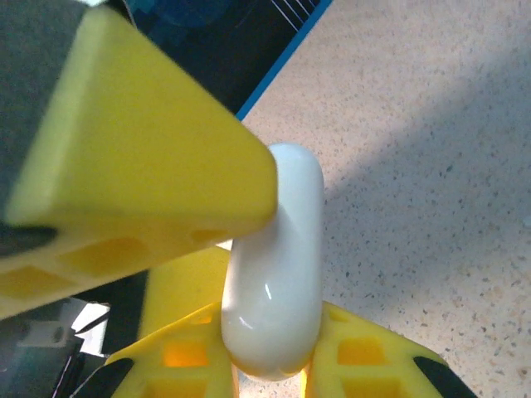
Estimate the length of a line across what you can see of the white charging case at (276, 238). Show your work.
Physical size ≈ 5.4 cm
Edges: (266, 380), (283, 142)
Size in the image = √((283 - 266)² + (380 - 142)²) = 239 px
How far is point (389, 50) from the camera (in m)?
0.357
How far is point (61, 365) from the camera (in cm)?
32.0
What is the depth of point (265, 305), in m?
0.063
